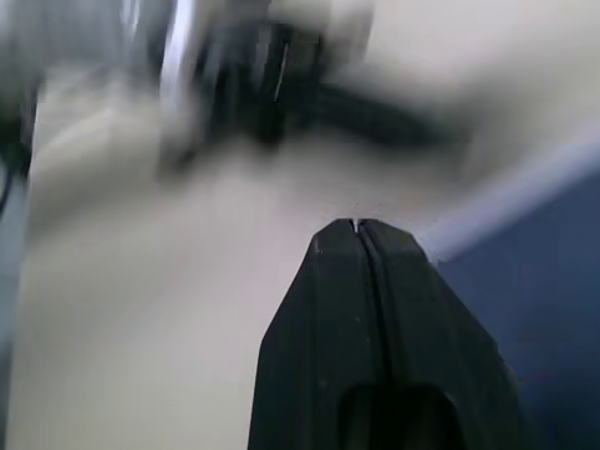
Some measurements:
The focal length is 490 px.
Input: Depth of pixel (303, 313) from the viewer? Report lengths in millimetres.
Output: It's roughly 68 mm from the lens.
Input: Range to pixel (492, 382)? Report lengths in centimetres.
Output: The depth is 6.0 cm.
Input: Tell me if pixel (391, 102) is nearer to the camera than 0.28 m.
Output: yes
